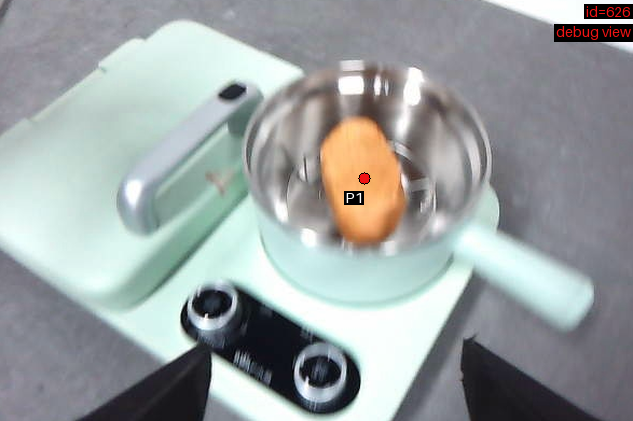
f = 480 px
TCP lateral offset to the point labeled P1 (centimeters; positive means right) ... +1.8
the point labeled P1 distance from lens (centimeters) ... 30.0
